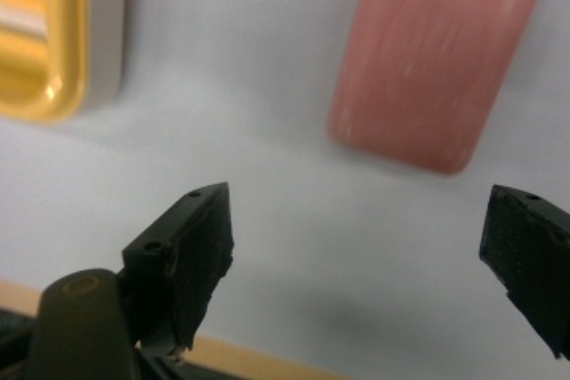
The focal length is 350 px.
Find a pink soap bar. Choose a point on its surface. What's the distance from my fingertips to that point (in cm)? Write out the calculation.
Where the fingertips would meet: at (349, 209), depth ≈ 11.2 cm
Pink soap bar: at (431, 48), depth ≈ 10.7 cm
Ahead = object depth - fingertip depth = 10.7 - 11.2 = -0.5 cm
Right of the fingertips ≈ 2.5 cm
Down from the fingertips ≈ -5.1 cm
Total distance = √(ahead² + right² + down²) = √((-0.5)² + 2.5² + (-5.1)²) = 5.7 cm
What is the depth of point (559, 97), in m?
0.136
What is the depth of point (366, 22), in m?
0.108
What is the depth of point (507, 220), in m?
0.091
